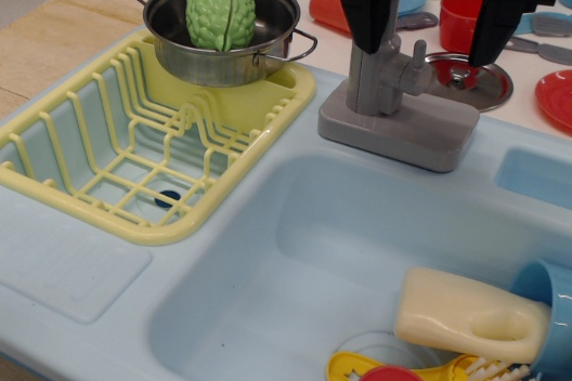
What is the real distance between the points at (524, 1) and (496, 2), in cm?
1.6
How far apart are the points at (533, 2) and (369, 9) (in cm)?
6.9
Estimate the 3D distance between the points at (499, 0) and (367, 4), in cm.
5.7
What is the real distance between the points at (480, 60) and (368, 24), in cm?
5.4
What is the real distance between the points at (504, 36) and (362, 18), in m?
0.06
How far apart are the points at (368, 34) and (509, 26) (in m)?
0.06
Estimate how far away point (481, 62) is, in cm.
30.7
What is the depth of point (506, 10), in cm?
27.2
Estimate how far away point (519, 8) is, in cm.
27.0
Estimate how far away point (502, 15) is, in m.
0.28
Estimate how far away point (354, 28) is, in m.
0.31
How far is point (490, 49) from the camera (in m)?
0.30
